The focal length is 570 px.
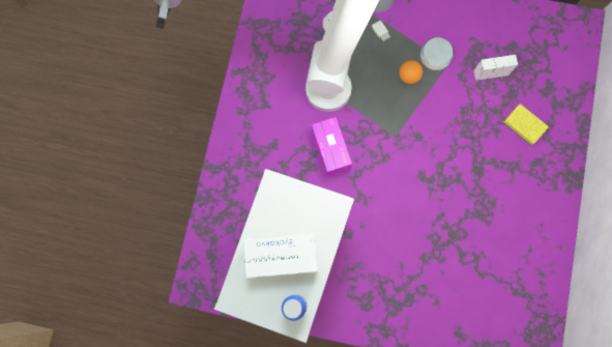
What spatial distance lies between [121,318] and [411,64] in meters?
1.488

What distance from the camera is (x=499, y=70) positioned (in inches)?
58.99

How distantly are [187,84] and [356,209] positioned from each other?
3.896ft

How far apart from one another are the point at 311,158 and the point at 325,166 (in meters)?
0.089

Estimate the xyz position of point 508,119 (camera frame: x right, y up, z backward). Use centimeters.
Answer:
(53.4, 14.2, -149.7)

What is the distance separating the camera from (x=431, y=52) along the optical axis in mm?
1529

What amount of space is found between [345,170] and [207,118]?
1.018m

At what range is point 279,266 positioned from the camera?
0.999 metres

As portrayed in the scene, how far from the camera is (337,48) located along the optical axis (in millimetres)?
1179

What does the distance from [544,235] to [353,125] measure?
567 mm

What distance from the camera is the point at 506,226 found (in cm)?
147.0

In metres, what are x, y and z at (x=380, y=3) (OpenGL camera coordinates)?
(0.203, 0.462, -1.546)

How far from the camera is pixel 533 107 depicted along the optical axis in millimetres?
1528

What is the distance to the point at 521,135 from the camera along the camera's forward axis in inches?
59.01

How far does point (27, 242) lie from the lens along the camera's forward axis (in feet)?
7.459

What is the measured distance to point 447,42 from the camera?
1532 mm

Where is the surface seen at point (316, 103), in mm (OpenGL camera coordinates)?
(28, 188, -1512)
